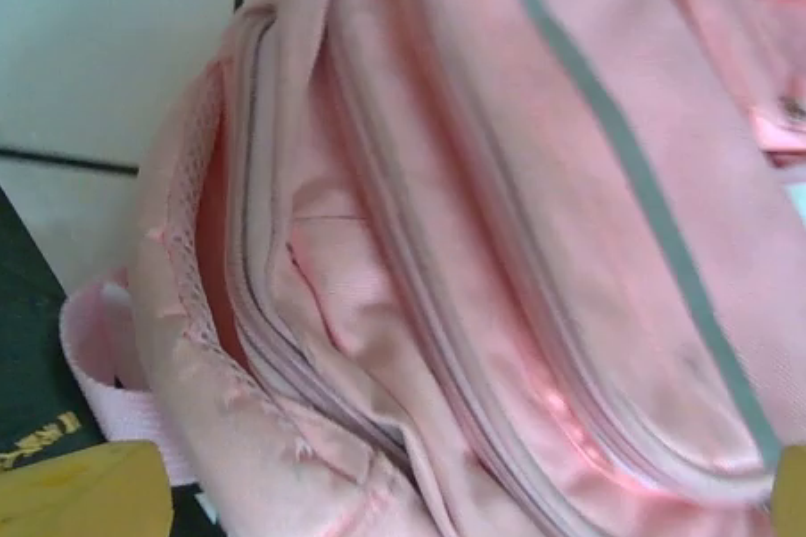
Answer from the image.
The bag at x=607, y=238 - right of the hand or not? yes
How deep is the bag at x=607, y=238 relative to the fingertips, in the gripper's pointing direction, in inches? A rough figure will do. 5 inches in the pointing direction.
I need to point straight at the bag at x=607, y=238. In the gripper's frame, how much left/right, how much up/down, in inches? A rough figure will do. It's 2 inches right and 1 inch down.
